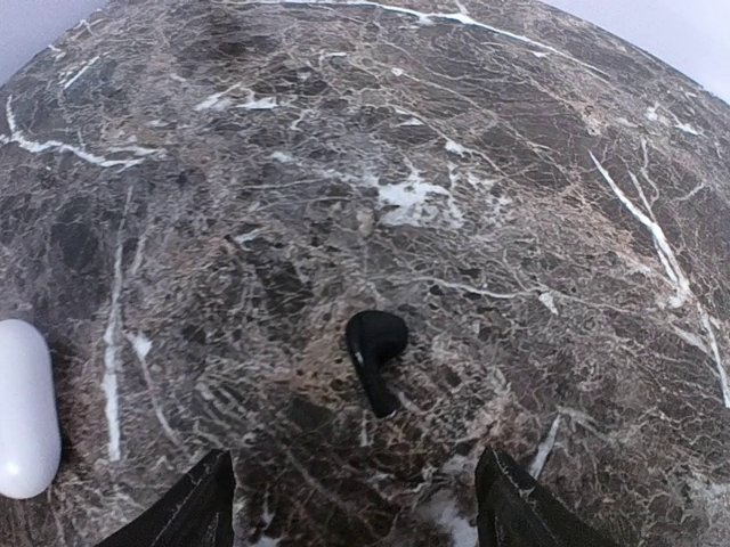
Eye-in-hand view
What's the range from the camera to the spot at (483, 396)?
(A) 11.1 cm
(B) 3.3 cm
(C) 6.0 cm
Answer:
A
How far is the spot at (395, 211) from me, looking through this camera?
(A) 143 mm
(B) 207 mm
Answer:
A
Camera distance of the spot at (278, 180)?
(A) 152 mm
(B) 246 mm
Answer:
A
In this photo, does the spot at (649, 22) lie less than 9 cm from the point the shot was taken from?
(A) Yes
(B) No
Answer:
B
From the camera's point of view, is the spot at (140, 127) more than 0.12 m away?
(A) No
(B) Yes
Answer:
B
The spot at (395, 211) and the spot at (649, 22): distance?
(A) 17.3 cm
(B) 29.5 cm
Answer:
B
